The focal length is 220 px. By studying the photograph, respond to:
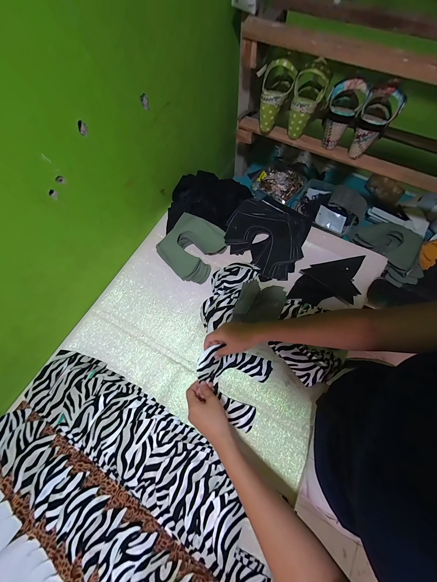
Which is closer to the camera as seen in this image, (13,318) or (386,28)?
(13,318)

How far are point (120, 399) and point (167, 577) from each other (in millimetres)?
304

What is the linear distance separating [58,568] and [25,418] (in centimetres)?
26.6

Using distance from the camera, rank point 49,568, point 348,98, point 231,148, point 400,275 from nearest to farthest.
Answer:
point 49,568
point 348,98
point 400,275
point 231,148

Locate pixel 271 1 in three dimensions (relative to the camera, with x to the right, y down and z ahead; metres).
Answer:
(0.134, -0.737, 0.554)

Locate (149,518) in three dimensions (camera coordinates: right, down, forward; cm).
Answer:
(-12.9, 42.5, 40.8)

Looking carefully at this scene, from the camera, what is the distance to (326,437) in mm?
403

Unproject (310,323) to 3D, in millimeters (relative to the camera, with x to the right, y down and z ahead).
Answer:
(162, 57, 386)

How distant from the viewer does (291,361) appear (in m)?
0.496

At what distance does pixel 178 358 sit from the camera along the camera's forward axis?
0.519 meters

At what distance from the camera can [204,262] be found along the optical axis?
1.995 ft

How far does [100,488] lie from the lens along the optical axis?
42.5 centimetres

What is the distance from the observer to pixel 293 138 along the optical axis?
62.1cm

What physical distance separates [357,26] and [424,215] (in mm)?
587

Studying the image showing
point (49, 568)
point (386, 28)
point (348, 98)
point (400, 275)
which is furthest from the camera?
point (400, 275)

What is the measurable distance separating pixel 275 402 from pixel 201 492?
0.219 m

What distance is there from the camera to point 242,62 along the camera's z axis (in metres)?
0.558

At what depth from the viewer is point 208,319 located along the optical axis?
21.17 inches

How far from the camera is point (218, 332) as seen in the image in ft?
1.452

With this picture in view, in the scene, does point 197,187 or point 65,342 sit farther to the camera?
point 197,187

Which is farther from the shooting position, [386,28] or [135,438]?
[386,28]

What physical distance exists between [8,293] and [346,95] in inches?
37.04

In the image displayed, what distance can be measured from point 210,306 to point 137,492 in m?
0.395
